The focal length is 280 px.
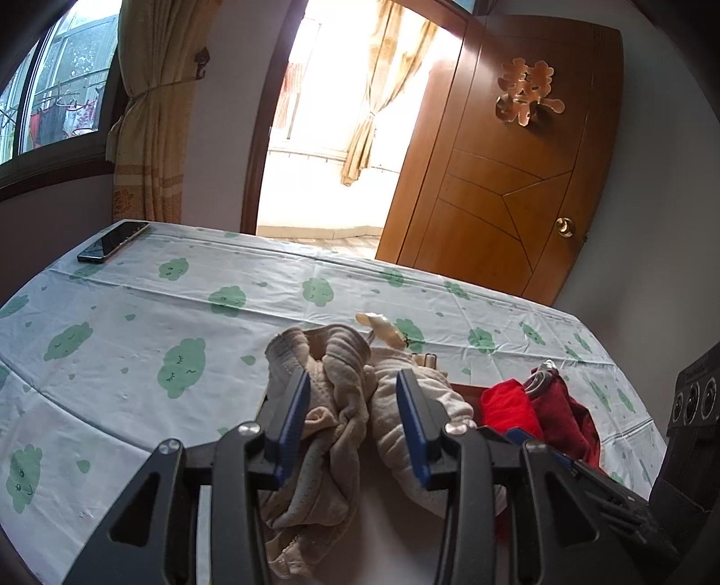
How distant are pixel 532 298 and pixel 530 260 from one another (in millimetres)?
138

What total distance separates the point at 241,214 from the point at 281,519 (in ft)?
3.54

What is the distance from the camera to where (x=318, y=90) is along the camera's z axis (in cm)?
197.4

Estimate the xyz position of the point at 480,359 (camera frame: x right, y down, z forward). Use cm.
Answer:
(17.1, 6.7, 33.7)

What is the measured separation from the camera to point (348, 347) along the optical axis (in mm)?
180

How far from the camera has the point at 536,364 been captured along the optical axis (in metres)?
0.36

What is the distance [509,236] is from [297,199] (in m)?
2.21

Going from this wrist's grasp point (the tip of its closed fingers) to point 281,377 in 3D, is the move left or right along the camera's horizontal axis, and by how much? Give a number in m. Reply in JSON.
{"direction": "left", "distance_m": 0.045}

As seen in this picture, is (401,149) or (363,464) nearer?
(363,464)

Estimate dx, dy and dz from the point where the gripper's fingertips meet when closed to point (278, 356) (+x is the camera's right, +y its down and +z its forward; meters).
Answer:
(-0.049, -0.003, 0.048)

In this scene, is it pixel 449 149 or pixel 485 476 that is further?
pixel 449 149

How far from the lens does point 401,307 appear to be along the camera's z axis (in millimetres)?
398

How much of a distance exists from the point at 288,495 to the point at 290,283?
0.29 m

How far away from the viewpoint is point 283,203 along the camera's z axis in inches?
100.19

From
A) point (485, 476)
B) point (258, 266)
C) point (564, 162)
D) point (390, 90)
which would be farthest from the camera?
point (390, 90)

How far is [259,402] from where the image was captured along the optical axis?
21.0 centimetres

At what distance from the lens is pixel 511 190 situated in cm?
84.3

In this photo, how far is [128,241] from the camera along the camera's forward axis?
0.36 m

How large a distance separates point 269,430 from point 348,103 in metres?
2.92

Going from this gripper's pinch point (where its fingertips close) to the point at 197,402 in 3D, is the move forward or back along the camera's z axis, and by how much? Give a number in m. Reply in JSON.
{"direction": "forward", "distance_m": 0.059}

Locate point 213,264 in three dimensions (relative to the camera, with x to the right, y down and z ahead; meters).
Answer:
(-0.205, -0.065, 0.366)

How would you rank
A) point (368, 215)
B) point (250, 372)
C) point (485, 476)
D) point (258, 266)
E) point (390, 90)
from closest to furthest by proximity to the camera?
point (485, 476)
point (250, 372)
point (258, 266)
point (390, 90)
point (368, 215)

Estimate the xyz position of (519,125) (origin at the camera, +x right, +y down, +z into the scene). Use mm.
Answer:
(633, -699, 732)

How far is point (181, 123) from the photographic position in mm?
635

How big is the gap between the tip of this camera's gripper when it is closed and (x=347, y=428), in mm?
38

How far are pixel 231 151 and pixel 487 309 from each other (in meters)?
0.97

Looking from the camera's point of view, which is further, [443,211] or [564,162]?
[443,211]
